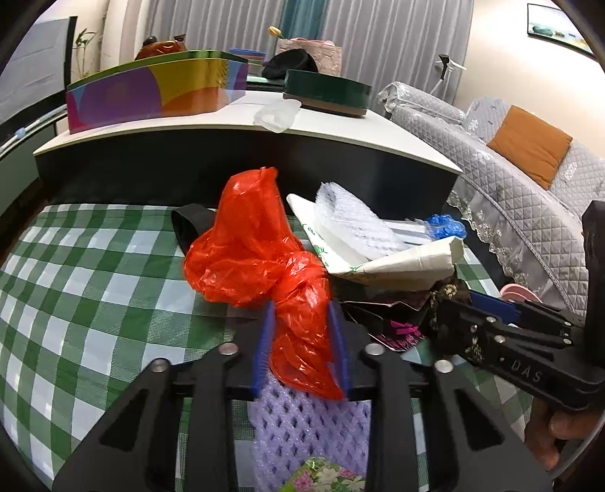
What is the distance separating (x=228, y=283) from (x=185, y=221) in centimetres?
9.4

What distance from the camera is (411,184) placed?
9.22 inches

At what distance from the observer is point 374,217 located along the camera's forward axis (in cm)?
16.5

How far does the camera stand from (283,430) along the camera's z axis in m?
0.098

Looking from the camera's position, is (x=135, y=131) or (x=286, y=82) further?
(x=286, y=82)

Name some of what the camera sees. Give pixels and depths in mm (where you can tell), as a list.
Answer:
- colourful box (151, 95): 172 mm
- purple foam net (303, 428)
- red plastic bag (257, 242): 126 mm
- green checked cloth (87, 288)

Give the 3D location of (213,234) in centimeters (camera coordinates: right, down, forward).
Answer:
(-5.1, -0.7, 12.8)

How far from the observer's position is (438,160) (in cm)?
22.7

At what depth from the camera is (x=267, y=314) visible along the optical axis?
0.105 metres

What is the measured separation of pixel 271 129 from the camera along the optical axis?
0.175m

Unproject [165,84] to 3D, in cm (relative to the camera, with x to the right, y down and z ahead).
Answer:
(-14.5, -17.1, 16.9)

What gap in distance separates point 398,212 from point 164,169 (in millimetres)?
268

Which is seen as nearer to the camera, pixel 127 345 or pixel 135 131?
pixel 127 345

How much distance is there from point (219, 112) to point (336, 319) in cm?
24.5

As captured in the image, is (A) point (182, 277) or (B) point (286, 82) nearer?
(A) point (182, 277)

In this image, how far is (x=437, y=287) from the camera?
163 mm

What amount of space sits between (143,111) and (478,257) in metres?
0.984

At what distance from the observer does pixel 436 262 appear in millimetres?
103
